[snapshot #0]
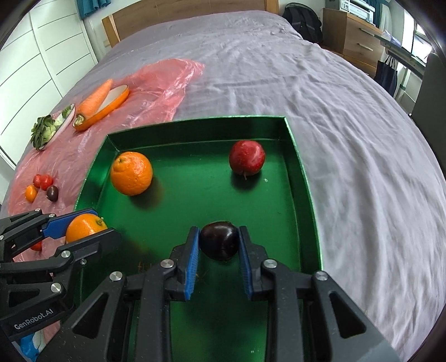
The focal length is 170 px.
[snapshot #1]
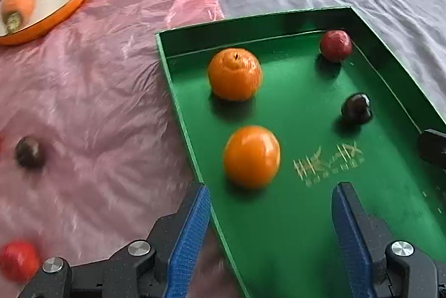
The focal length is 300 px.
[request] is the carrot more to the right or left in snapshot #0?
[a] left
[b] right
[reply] [a] left
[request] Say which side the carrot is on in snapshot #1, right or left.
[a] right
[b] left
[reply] [b] left
